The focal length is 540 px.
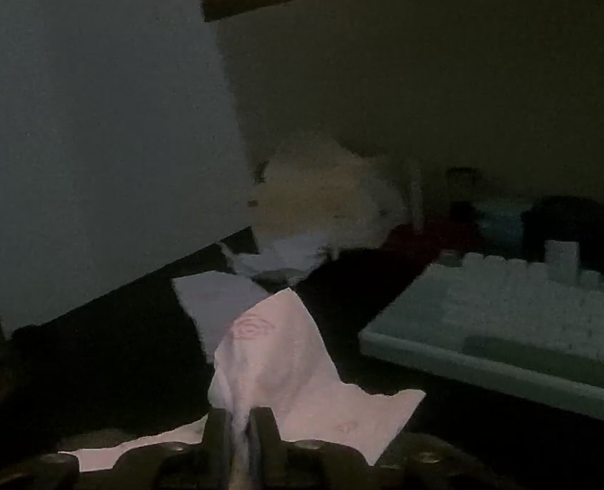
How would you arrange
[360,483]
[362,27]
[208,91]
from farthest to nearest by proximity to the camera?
[208,91]
[362,27]
[360,483]

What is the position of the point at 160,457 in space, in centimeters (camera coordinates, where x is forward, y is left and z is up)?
(8.6, 2.5, -3.7)

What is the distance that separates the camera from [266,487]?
0.282ft

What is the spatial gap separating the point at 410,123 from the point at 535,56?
182 millimetres

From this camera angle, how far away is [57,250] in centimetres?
102.5

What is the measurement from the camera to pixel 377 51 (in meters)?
0.624

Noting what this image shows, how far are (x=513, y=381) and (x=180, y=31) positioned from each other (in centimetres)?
72.7

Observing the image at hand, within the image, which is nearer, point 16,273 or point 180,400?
point 180,400

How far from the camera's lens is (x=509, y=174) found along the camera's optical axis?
56.1 centimetres

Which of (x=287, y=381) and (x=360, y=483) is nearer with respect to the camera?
(x=360, y=483)

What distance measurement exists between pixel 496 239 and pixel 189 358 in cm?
29.2

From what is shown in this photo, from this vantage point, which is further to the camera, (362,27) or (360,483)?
(362,27)

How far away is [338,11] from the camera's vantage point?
639 mm

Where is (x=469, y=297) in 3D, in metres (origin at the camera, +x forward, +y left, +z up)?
(0.379, -0.123, -0.036)

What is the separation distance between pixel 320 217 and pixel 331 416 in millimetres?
395

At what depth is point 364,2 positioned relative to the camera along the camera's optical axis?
1.990 feet

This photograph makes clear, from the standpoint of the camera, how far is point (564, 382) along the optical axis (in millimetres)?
282

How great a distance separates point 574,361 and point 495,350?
0.175ft

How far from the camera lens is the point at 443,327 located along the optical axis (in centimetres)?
35.4

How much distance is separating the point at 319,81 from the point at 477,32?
0.241 meters

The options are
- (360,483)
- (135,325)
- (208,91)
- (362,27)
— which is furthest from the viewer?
(208,91)

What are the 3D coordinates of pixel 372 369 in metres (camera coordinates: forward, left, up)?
(0.356, -0.049, -0.084)

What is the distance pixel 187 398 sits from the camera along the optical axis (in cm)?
35.0
